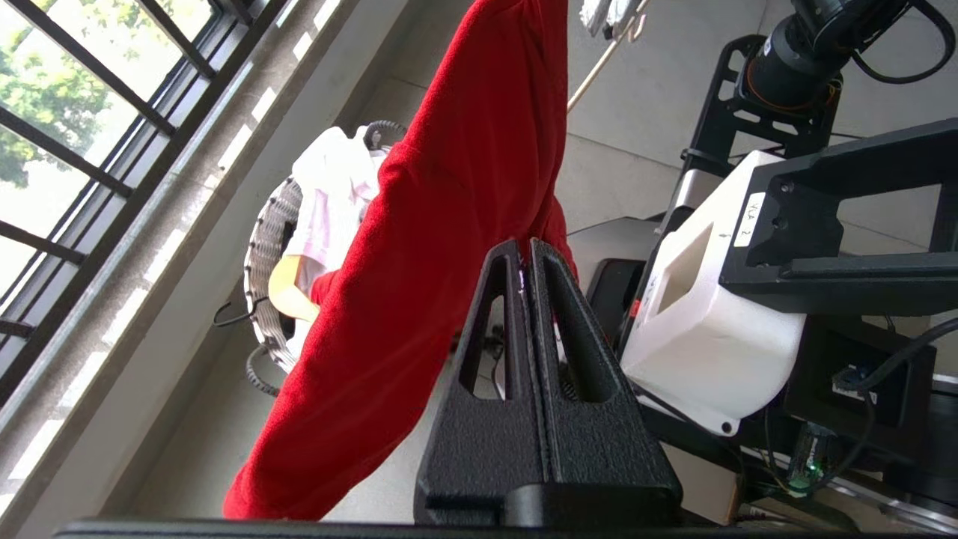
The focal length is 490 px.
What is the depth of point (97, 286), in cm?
81.9
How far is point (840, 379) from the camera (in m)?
0.480
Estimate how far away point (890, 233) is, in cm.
101.8
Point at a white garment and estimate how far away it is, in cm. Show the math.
Position in the image: (337, 167)
Endpoints: (297, 255), (362, 126)
Size in the image = √((362 - 297)² + (255 - 126)²) = 144 px
Actual size ≈ 22.8 cm
Depth = focal length · actual size / size in the image = 490 · 22.8 / 144 = 77.6 cm
